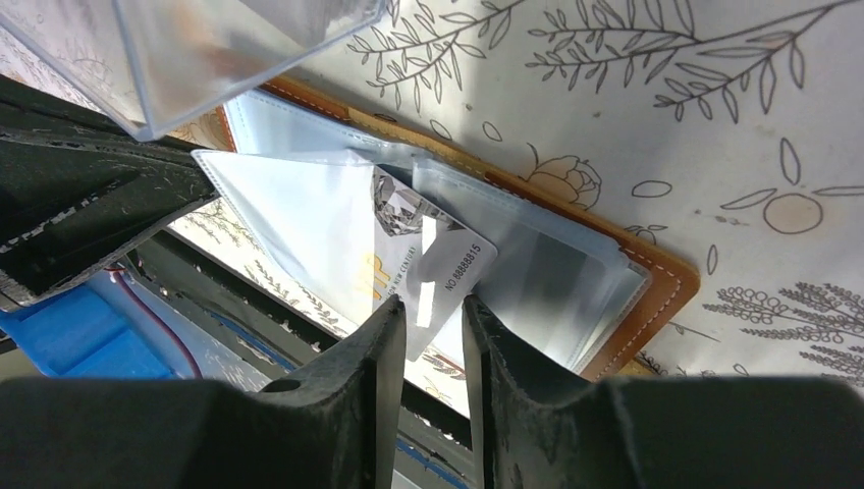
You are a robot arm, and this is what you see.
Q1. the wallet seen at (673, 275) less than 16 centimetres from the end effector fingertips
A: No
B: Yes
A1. B

